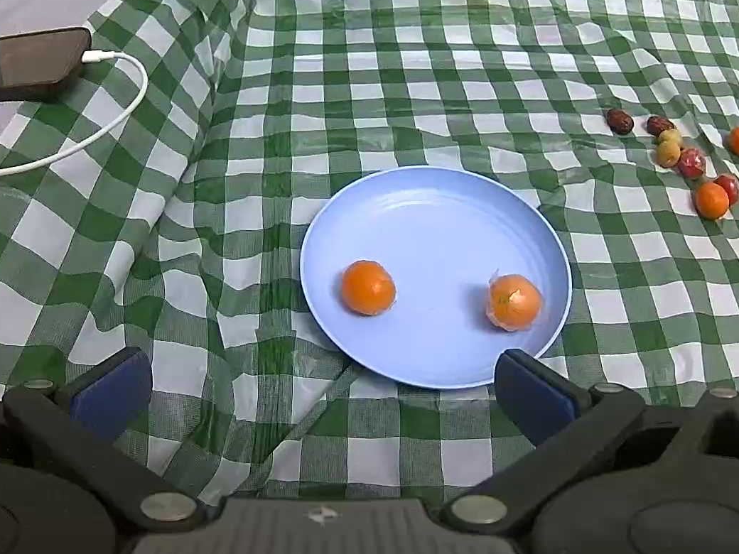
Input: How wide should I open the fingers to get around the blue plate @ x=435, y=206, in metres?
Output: Approximately 0.201 metres.
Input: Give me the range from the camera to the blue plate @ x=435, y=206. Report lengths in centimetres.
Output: It's 43.3 centimetres away.
